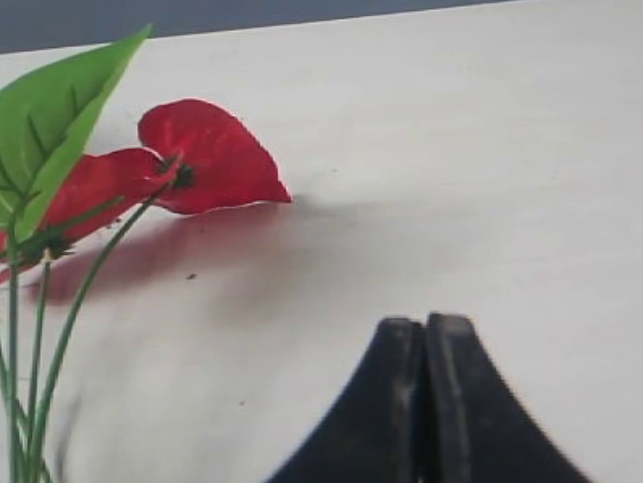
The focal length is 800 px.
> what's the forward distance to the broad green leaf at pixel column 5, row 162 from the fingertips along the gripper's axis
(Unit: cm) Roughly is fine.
19 cm
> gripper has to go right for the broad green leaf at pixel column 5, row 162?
no
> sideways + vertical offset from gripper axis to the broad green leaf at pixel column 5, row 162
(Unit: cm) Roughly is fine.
left: 16 cm, down: 4 cm
